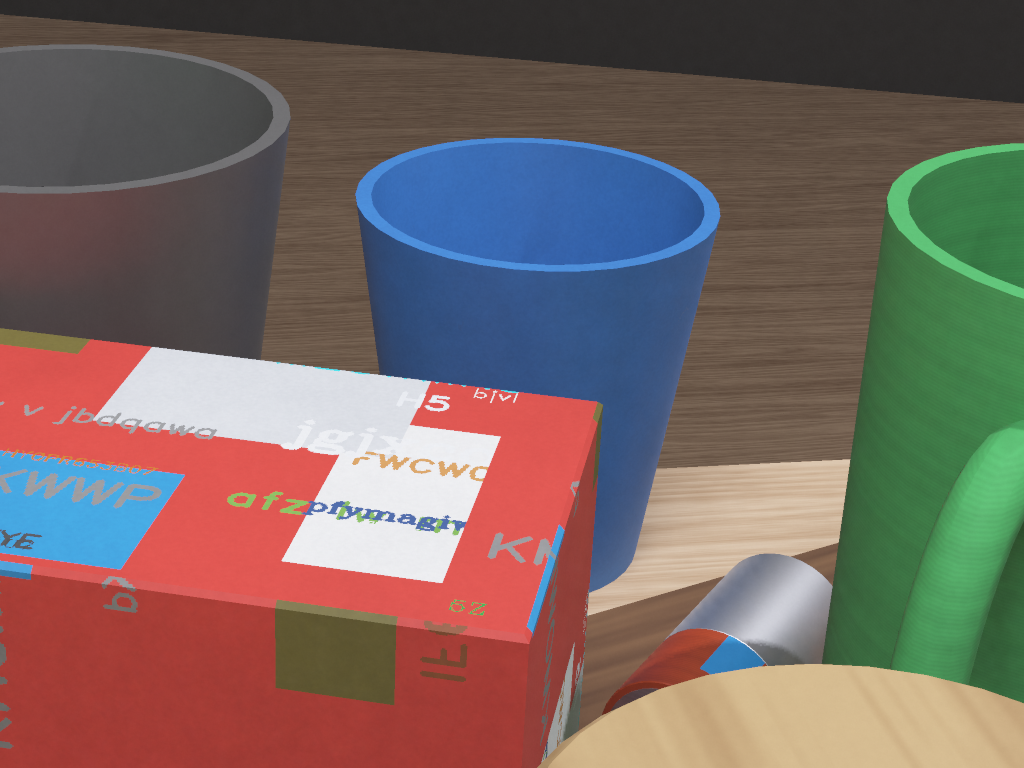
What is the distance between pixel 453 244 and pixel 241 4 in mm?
2989

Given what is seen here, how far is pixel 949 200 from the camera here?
311 mm

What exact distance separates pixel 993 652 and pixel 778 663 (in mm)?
67

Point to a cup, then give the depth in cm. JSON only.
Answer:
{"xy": [539, 308], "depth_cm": 35.9}

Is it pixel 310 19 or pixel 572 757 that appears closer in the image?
pixel 572 757

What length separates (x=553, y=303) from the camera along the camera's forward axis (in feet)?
1.177

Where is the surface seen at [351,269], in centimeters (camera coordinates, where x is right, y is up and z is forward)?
(-19.9, 14.2, 247.6)

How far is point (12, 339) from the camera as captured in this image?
31.2cm

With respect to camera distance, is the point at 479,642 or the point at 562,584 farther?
the point at 562,584

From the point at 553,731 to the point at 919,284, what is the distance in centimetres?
8.2

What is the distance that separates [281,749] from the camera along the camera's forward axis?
25.8 centimetres

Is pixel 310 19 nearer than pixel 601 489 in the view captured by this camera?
No

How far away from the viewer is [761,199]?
276.2cm

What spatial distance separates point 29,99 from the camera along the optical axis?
0.382 m

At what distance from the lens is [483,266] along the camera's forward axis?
356 millimetres

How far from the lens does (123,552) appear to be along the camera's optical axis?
25.7cm

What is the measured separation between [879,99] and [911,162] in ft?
0.956

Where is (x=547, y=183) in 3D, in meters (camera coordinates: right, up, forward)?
(0.007, 0.042, 0.418)
